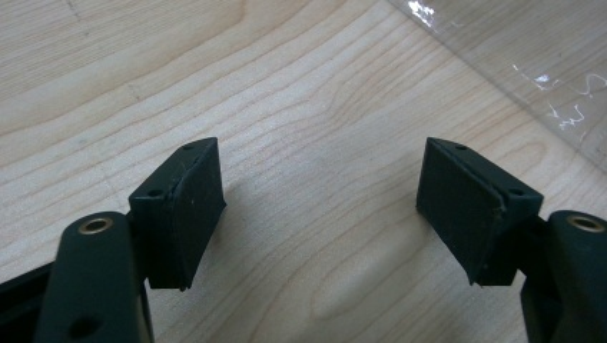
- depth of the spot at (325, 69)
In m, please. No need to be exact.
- Around 0.13 metres.
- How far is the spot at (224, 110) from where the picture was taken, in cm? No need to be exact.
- Around 12 centimetres.
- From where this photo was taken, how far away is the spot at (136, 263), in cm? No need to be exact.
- Around 6 centimetres.
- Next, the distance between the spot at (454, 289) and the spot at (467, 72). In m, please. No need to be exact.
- Around 0.09 metres.
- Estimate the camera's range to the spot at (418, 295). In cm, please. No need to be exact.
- Around 9 centimetres.
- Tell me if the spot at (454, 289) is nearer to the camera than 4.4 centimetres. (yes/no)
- No.
